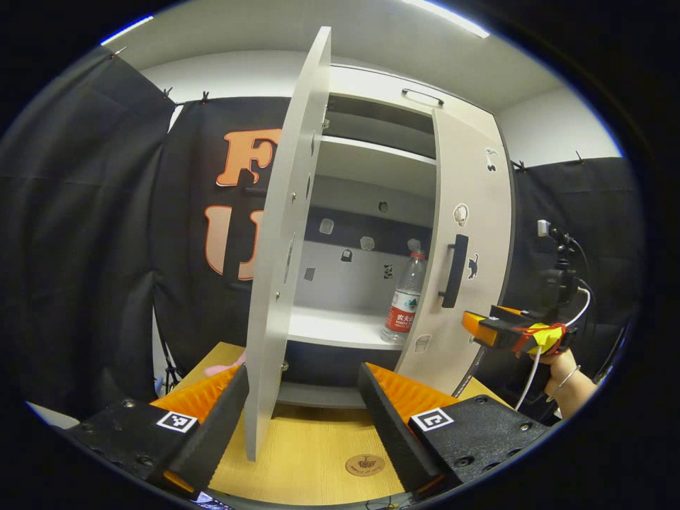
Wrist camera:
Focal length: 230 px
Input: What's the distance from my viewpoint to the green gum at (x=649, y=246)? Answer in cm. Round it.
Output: Not in frame.
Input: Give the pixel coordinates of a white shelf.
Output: (x=332, y=330)
